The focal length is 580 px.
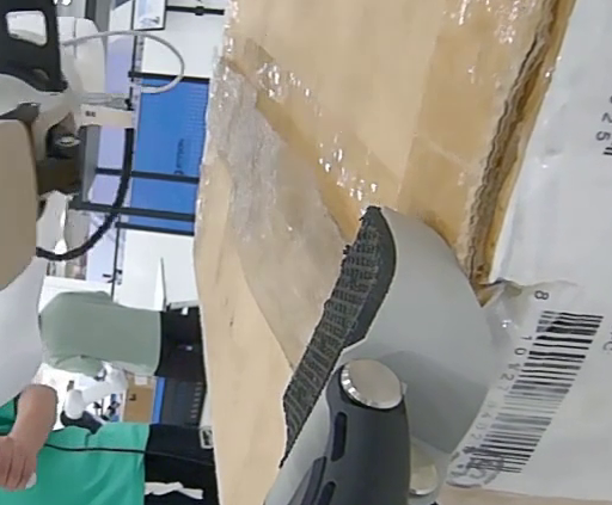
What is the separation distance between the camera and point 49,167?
0.24 meters

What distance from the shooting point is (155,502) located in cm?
85.3

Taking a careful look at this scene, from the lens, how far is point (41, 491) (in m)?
0.78

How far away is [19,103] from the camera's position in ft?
0.76
